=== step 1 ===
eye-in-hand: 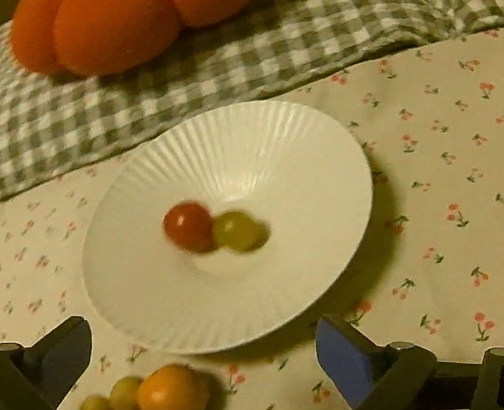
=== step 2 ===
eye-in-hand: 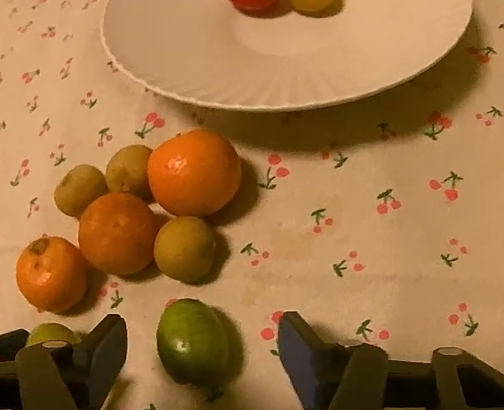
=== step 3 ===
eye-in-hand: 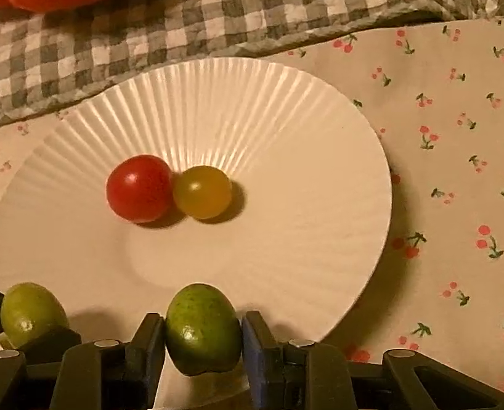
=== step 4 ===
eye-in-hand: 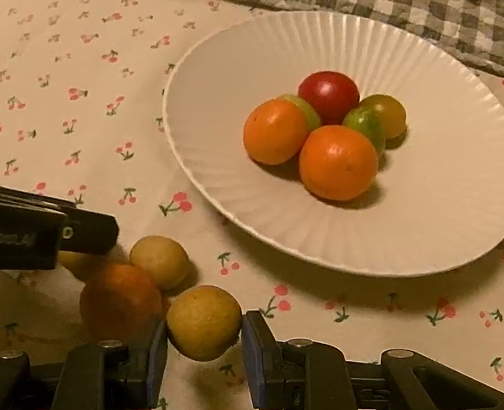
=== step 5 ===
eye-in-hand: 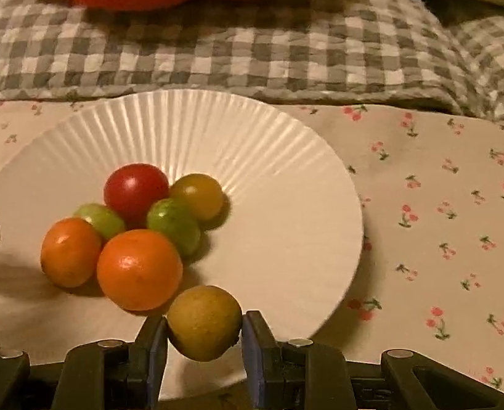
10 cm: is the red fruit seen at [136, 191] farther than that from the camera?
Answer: yep
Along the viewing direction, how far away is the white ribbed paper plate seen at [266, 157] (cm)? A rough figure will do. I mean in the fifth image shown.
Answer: 28 cm
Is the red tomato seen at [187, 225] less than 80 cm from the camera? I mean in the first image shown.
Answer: yep
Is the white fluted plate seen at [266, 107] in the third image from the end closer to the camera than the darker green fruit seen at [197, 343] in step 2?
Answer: nope
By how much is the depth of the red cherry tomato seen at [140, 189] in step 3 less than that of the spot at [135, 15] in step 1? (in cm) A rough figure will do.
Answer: 15 cm
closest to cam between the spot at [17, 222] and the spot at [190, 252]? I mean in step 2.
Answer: the spot at [190, 252]
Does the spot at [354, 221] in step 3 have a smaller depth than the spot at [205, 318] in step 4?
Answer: nope
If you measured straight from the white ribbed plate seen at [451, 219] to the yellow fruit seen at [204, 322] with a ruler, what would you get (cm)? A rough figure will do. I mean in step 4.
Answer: 15 cm
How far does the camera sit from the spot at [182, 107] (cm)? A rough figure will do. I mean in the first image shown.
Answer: 43 cm
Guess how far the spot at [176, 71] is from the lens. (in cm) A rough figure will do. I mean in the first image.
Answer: 44 cm
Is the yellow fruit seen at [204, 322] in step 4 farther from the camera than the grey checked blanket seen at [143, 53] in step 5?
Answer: nope
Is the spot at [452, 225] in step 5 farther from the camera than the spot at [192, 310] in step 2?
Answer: yep
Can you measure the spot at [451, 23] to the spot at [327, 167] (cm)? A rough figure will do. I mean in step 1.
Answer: 23 cm
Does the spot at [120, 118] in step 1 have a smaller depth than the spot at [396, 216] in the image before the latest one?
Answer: nope
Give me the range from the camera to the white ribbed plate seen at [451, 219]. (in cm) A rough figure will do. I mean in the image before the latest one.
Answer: 23 cm
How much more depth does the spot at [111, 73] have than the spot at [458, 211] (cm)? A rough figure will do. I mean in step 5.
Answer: 7 cm
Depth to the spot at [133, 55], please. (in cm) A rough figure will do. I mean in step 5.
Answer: 36 cm
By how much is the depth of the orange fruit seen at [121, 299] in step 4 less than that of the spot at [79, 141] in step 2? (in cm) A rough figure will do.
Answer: 7 cm
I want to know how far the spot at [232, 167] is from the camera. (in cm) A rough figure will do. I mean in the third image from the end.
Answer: 26 cm
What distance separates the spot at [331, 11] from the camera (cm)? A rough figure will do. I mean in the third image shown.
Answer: 31 cm
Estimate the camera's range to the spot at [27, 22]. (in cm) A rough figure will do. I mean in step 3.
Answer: 35 cm
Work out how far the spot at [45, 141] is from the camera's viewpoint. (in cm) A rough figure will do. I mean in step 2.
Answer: 26 cm
